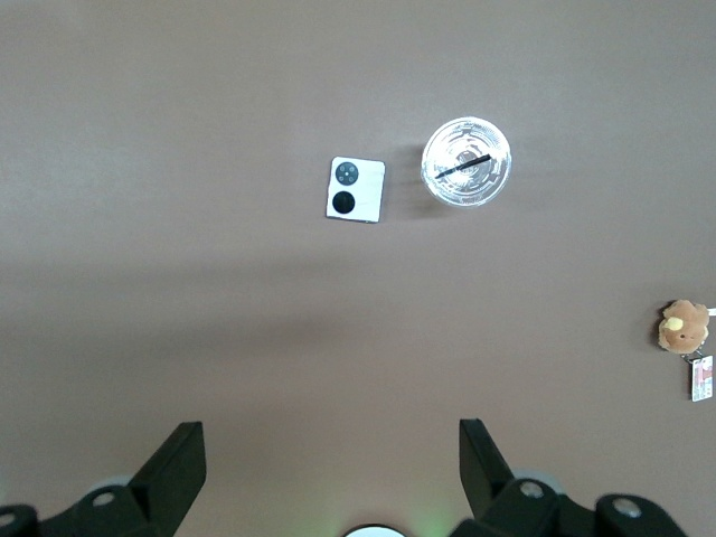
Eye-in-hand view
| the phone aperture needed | 77 millimeters. |
